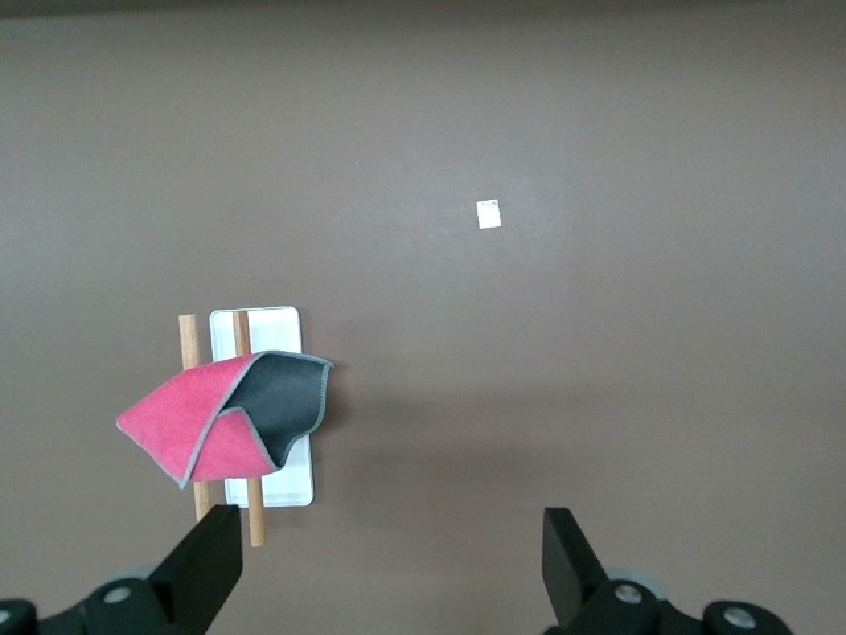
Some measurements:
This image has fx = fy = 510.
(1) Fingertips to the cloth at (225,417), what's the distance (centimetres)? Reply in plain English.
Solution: Measured from the fingertips, the cloth at (225,417) is 36.1 cm away.
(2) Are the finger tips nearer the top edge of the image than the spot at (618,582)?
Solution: Yes.
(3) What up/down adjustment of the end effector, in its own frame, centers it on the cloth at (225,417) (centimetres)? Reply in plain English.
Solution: The TCP, moving up or down in the end effector's frame to center on the cloth at (225,417), needs to go 5.3 cm down.
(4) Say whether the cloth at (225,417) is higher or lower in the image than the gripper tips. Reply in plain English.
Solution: The cloth at (225,417) is higher in the image.
